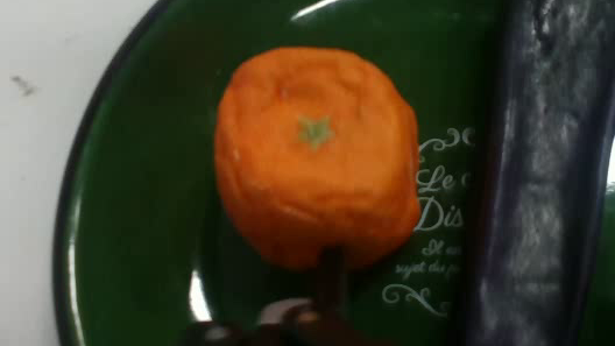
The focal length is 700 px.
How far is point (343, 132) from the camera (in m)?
0.189
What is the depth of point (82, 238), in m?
0.192
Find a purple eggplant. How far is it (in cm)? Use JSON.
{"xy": [548, 179], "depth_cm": 19.1}
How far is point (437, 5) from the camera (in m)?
0.246
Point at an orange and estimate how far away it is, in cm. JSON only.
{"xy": [316, 156], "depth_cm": 18.6}
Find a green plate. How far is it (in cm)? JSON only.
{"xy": [129, 249], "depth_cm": 20.1}
